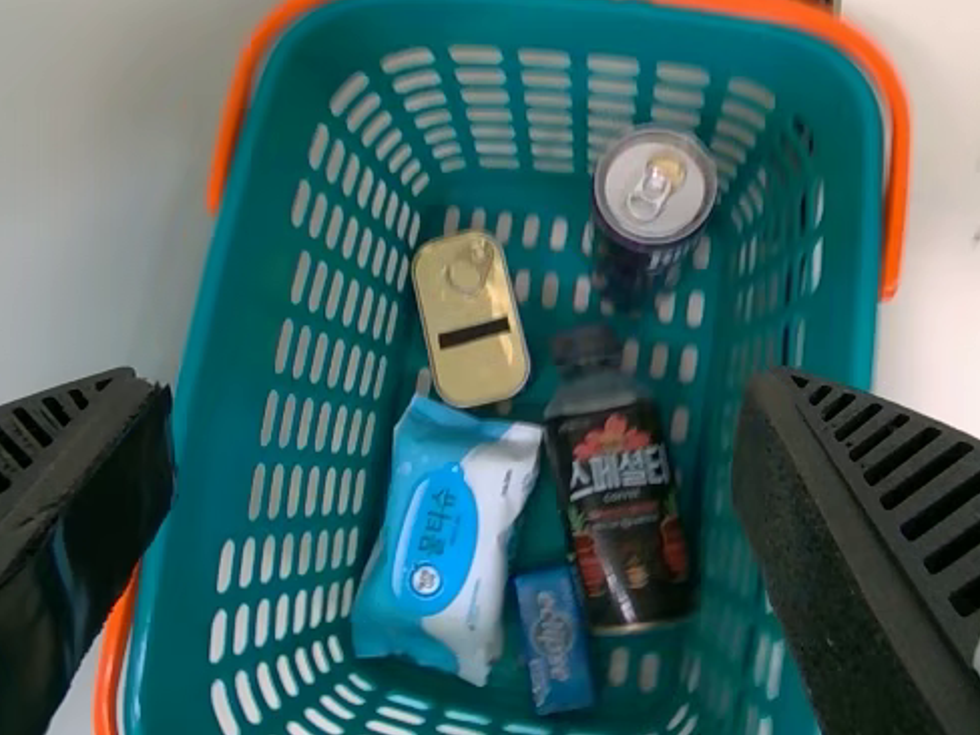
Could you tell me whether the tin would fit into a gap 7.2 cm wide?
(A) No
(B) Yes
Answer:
(B) Yes
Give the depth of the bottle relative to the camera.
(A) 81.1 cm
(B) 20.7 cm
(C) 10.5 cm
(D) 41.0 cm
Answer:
(D) 41.0 cm
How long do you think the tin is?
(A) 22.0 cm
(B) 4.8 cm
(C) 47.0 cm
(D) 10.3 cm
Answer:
(D) 10.3 cm
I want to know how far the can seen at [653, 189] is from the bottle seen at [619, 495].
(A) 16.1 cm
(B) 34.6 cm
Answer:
(A) 16.1 cm
